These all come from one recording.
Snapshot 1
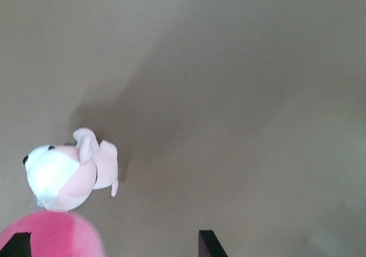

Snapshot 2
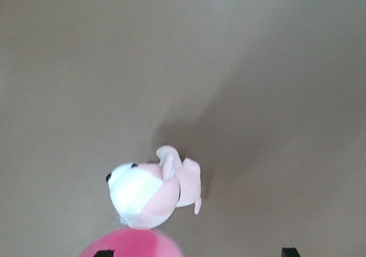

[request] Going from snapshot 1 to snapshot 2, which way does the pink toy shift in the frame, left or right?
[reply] right
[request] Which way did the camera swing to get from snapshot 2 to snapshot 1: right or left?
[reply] right
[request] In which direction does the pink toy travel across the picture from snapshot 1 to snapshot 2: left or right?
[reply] right
